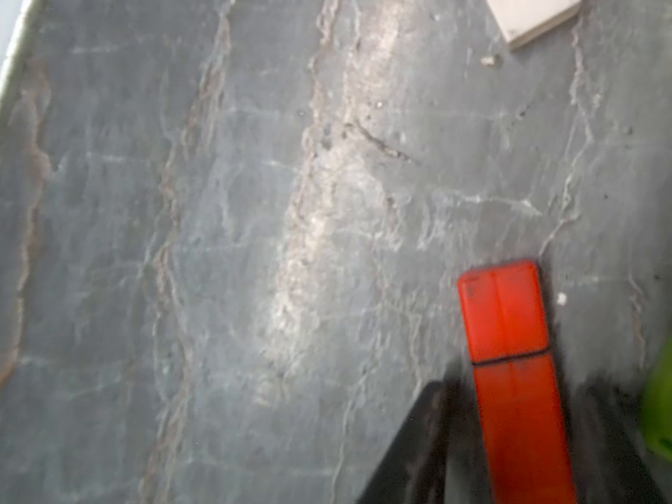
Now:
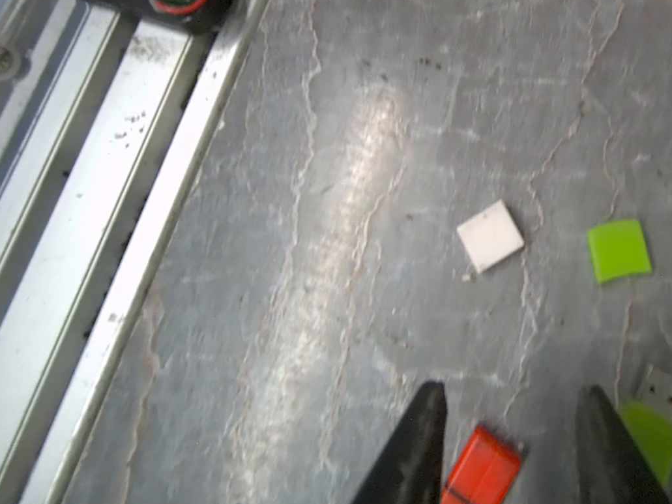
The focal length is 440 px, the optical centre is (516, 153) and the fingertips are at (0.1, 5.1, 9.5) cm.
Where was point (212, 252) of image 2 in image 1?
[112, 11]
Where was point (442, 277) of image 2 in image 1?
[451, 58]
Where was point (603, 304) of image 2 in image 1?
out of view
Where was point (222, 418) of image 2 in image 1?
[141, 241]
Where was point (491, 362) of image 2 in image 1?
[522, 182]
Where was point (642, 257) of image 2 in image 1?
out of view
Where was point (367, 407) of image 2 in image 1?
[343, 236]
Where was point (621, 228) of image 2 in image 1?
out of view
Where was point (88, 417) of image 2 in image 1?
out of view
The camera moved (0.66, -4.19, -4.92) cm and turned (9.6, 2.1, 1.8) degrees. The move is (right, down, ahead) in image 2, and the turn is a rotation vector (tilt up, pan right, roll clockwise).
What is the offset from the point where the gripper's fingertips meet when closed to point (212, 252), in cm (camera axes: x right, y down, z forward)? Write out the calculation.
Match in image 1: (112, 11)
Lens distortion: small, but non-square pixels can throw off triangulation
Depth by eye ~ 15.0 cm
Right of the camera ~ -10.4 cm
Down from the camera ~ 3.1 cm
Offset = (right, down, depth) - fingertips = (-10.4, 3.1, 15.0) - (0.1, 5.1, 9.5) = (-10.5, -2.0, 5.5) cm
Between the fingers? no
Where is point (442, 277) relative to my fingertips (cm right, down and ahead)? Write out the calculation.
Match in image 1: (451, 58)
Lens distortion: small, but non-square pixels can throw off triangulation
Depth by eye ~ 14.9 cm
Right of the camera ~ -2.5 cm
Down from the camera ~ 3.9 cm
Offset = (right, down, depth) - fingertips = (-2.5, 3.9, 14.9) - (0.1, 5.1, 9.5) = (-2.6, -1.2, 5.4) cm
Between the fingers? no
